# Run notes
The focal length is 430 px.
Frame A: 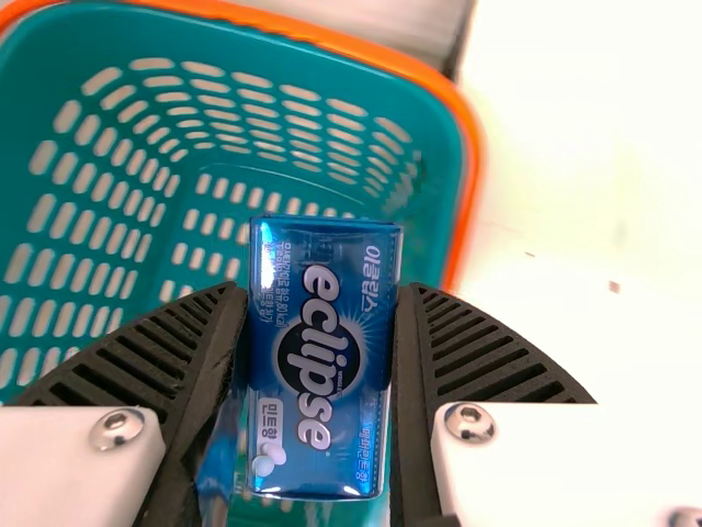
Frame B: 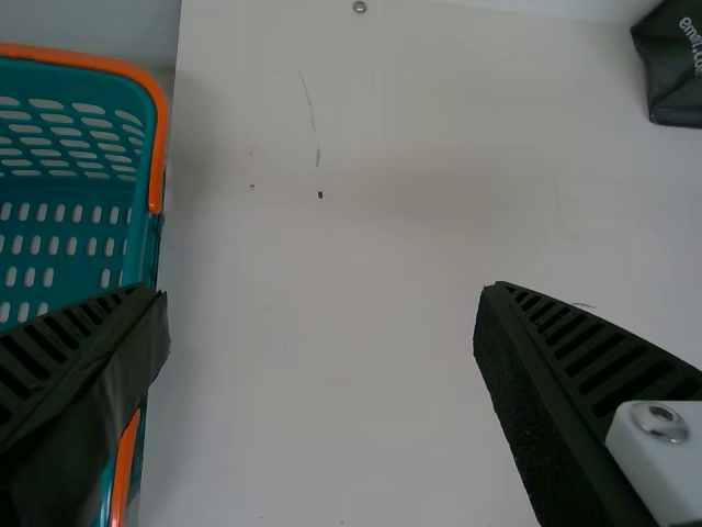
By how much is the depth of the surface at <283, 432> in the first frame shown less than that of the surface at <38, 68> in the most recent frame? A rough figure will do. 202 mm
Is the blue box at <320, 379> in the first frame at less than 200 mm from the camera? yes
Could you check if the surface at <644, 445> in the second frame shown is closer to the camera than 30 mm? no
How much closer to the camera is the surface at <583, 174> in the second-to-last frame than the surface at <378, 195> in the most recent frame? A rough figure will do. 96 mm
